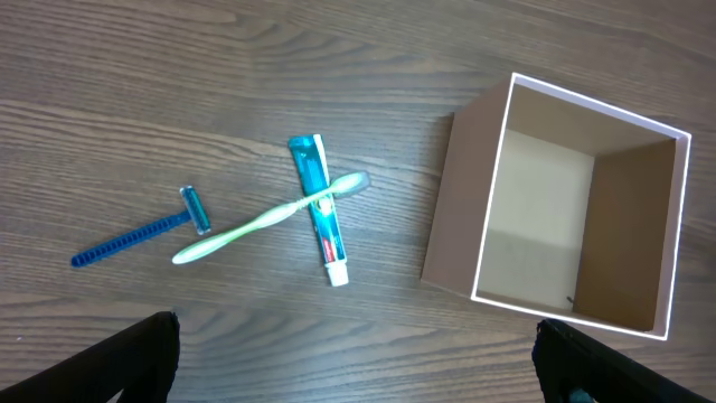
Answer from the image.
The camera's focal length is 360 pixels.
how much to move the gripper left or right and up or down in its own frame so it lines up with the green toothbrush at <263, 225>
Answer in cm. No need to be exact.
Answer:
left 9 centimetres, then down 9 centimetres
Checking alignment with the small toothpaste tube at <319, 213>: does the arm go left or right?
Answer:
left
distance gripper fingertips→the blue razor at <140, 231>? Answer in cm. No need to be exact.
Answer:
29 centimetres
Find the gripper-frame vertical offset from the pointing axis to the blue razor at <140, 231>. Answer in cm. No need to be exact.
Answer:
down 9 centimetres
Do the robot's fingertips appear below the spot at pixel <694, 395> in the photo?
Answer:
no
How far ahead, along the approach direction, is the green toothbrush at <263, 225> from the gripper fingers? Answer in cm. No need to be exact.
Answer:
22 centimetres
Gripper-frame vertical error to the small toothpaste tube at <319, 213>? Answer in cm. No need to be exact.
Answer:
down 8 centimetres
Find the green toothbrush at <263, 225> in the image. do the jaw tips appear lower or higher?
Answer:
lower
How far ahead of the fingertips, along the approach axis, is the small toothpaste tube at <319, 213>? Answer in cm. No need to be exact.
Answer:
23 centimetres
